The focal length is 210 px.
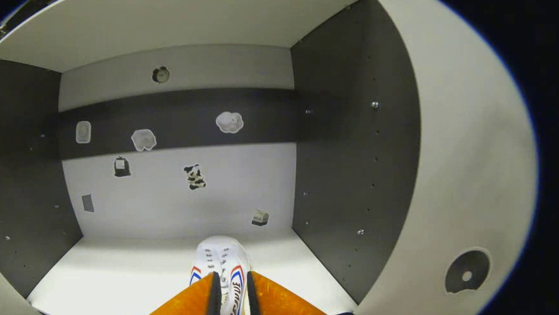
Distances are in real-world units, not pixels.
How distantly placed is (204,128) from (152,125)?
0.069 metres

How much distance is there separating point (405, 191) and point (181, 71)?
0.902 feet

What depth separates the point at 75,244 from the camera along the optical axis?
0.168m

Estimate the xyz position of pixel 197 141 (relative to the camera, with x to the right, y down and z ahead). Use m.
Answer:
(-0.102, -0.024, 0.241)

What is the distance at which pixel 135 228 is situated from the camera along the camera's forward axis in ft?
0.747

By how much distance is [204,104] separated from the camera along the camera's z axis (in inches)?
9.28

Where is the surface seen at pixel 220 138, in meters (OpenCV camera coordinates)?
(-0.073, -0.028, 0.249)

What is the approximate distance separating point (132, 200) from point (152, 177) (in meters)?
0.052

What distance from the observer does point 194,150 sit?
241 millimetres

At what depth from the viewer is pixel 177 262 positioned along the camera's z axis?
19.8cm

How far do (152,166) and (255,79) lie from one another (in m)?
0.188

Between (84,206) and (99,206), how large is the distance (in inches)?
1.25

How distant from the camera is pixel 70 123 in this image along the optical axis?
173 millimetres

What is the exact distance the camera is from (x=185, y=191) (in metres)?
0.246

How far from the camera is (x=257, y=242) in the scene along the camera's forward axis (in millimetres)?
260

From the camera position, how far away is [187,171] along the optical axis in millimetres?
242

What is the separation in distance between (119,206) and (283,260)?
0.802ft

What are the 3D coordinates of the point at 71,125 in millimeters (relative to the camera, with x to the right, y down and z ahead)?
(-289, -67, 175)
